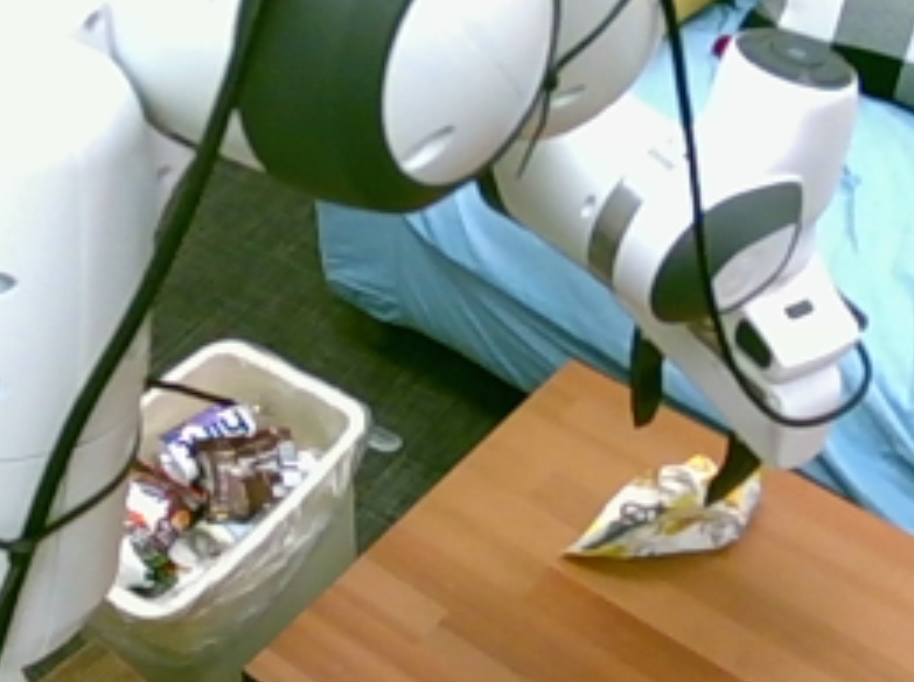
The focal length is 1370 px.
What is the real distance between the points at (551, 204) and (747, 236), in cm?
11.1
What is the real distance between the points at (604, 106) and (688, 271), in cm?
18.5
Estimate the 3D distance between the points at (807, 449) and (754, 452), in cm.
6.3
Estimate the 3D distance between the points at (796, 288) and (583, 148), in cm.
17.8
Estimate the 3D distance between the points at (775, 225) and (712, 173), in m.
0.046
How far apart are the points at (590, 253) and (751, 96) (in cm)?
12.0
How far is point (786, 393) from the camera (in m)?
0.835
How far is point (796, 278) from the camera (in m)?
0.836
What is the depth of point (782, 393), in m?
0.836
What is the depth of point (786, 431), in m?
0.852
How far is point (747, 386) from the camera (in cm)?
87.8
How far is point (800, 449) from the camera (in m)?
0.869
